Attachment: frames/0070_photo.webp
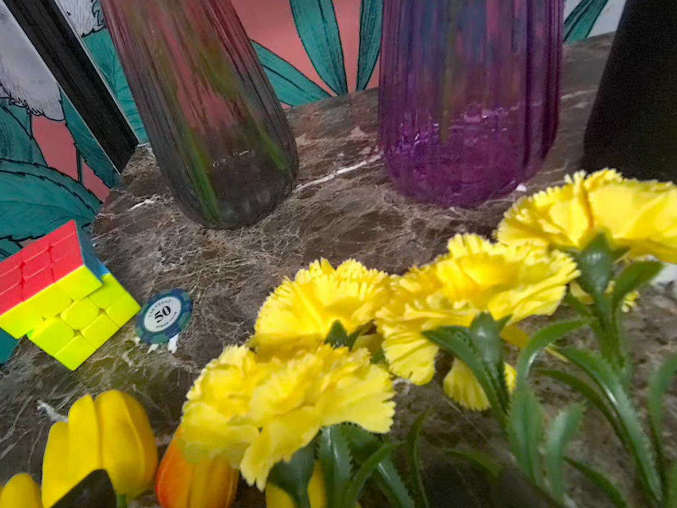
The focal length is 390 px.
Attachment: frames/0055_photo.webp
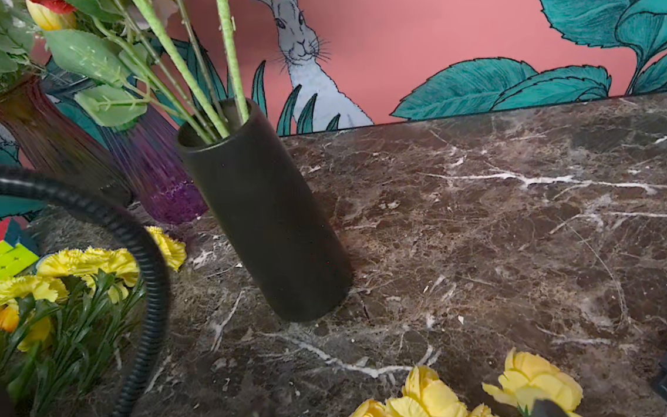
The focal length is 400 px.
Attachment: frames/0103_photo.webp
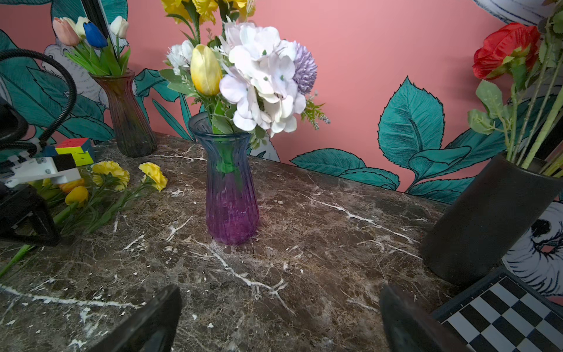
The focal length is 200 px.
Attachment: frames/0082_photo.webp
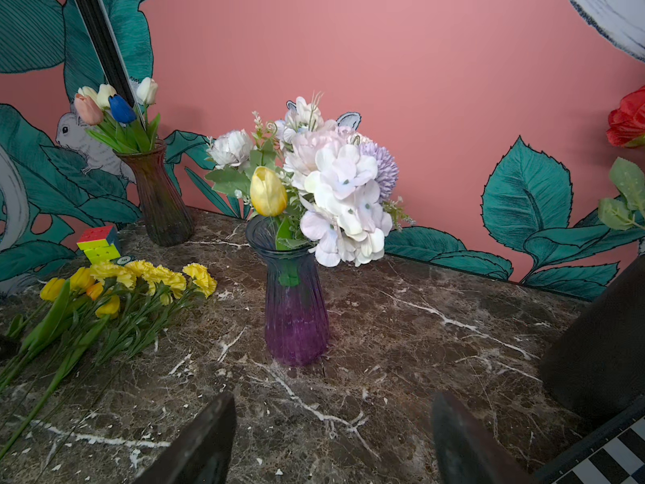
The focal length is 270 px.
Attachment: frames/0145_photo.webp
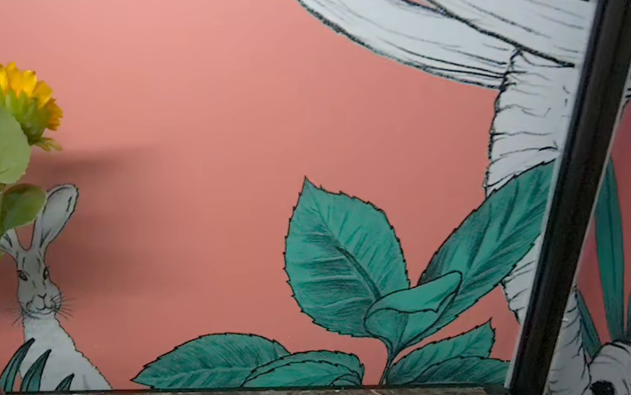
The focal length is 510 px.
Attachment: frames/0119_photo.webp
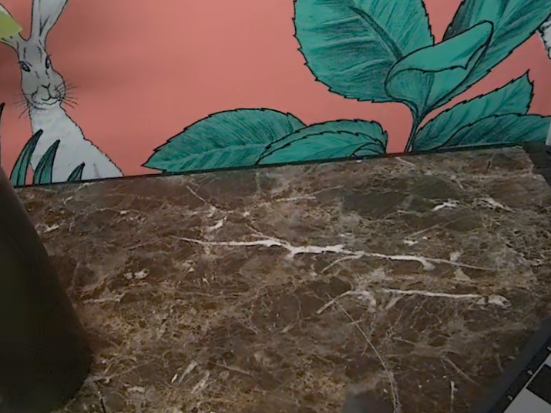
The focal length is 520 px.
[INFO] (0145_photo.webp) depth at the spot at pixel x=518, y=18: 64.1 cm
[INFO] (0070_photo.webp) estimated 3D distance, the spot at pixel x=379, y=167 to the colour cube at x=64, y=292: 22.6 cm
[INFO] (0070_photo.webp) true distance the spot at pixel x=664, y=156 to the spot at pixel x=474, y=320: 14.5 cm
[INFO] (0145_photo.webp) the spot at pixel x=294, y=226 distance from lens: 67.6 cm
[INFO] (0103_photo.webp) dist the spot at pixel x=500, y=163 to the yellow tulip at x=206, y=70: 40.2 cm
